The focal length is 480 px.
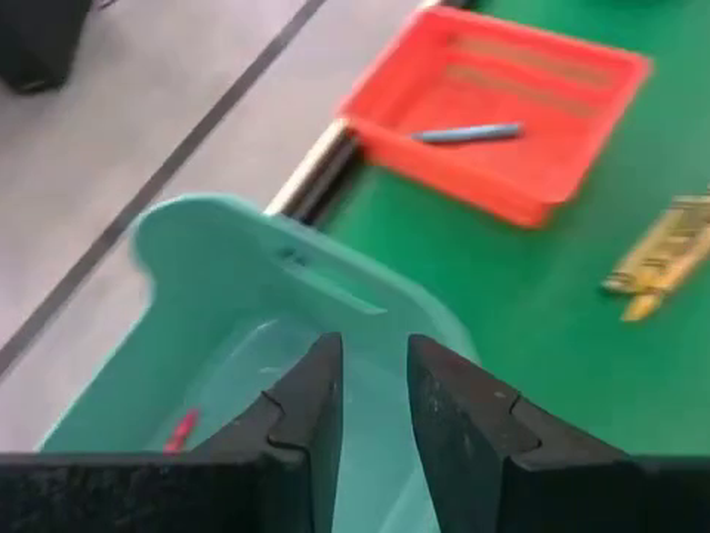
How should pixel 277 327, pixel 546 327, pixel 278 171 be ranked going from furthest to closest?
1. pixel 278 171
2. pixel 277 327
3. pixel 546 327

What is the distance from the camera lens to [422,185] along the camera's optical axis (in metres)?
0.342

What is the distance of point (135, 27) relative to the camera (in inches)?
79.56

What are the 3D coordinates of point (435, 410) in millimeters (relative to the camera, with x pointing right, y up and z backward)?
(14, -25, -83)

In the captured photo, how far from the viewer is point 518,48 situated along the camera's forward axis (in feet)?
1.049

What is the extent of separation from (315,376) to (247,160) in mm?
1534

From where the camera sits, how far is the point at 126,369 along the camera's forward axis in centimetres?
25.6

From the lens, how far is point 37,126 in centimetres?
187.1

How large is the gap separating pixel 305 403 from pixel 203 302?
22.1cm

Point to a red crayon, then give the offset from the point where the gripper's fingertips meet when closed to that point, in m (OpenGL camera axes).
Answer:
[176, 434], offset (-0.116, -0.084, -0.181)

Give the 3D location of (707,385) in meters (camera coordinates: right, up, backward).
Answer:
(0.182, -0.062, -0.253)

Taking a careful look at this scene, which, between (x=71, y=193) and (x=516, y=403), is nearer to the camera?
(x=516, y=403)

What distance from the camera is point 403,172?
0.340 m

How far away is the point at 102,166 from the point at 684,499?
1.926m

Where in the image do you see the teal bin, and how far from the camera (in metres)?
(238, 296), 0.287 metres

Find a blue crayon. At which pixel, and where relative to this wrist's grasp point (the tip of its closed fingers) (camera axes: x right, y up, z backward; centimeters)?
(469, 133), offset (7.6, 11.4, -23.4)

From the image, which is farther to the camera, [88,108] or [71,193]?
[88,108]

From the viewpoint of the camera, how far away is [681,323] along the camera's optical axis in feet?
0.883

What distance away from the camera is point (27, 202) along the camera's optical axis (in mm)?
1689

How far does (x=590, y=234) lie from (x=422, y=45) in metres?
0.178
